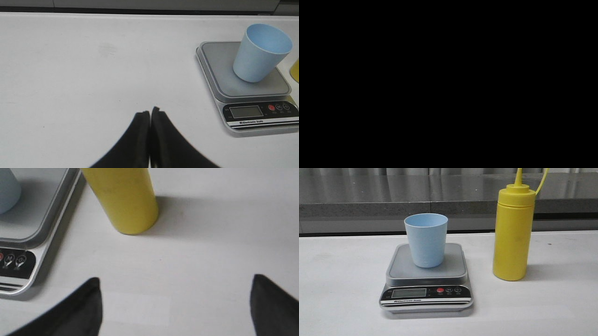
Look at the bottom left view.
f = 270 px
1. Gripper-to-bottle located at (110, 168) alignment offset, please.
Left 6.1 cm, then up 3.1 cm.
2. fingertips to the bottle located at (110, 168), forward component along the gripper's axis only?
14.0 cm.
